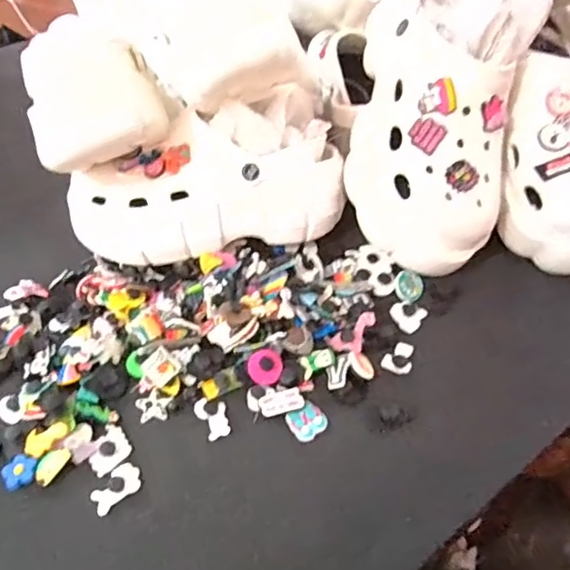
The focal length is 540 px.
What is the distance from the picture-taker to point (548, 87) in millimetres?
458

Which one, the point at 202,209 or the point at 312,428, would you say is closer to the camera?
the point at 312,428

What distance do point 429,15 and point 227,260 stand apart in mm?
260

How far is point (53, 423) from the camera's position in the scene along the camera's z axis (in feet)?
1.266

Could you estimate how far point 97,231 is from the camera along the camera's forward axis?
0.476m

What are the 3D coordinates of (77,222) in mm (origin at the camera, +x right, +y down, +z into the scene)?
(-190, -57, 483)

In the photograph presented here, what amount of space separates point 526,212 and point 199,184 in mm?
270

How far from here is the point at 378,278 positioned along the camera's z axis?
475mm

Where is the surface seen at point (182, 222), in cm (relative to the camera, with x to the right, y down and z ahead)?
(-8.9, -5.4, 46.5)

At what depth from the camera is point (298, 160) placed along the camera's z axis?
1.572 ft

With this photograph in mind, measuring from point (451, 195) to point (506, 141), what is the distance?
0.086 metres

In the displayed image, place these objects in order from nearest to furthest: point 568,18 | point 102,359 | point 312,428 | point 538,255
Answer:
point 312,428
point 102,359
point 538,255
point 568,18

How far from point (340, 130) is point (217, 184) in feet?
0.491

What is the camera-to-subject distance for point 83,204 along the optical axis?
1.540 feet

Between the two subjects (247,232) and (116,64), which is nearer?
(116,64)

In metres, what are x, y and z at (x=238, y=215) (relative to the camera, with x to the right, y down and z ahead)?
(-0.041, -0.061, 0.473)

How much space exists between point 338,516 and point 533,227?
0.277 meters

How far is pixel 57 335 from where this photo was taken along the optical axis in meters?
0.449

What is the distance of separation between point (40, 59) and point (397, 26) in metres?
0.293

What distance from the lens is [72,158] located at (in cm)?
40.9

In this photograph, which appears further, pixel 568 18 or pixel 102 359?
pixel 568 18

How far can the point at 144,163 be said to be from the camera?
1.533 ft

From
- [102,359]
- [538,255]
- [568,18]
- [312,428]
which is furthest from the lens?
[568,18]
